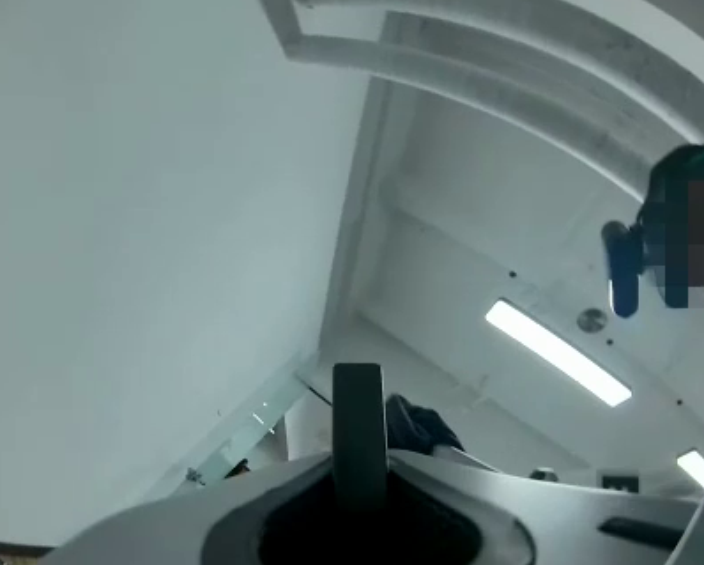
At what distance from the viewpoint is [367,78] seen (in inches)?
44.07

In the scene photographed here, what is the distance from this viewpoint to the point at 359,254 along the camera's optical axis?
95.02 inches

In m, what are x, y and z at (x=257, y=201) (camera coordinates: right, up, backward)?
(-0.360, 0.317, -0.988)

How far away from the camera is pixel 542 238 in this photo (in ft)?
5.652

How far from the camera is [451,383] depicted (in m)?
2.693

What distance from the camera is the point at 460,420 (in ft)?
7.985

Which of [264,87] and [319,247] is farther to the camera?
[319,247]

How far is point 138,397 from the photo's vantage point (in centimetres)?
84.3

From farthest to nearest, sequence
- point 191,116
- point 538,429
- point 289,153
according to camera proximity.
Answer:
1. point 538,429
2. point 289,153
3. point 191,116

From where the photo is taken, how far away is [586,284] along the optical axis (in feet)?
5.310

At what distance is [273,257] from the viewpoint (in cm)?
124.1

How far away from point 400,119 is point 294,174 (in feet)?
3.814

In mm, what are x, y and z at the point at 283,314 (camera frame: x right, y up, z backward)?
(-407, -187, -1558)

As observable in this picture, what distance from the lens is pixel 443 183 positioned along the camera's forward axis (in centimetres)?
200.9

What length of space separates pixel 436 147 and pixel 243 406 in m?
2.355

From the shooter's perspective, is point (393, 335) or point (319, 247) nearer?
point (319, 247)

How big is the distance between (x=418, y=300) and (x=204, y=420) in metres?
2.139

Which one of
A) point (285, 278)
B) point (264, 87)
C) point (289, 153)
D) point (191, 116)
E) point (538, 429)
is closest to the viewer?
point (191, 116)

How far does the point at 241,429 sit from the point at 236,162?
5.992ft

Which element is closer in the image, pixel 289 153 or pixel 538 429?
pixel 289 153

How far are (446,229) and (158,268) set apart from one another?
2.018 meters

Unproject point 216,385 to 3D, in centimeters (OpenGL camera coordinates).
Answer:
(-73.6, -54.1, -128.5)

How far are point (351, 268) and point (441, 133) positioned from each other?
135.7 centimetres
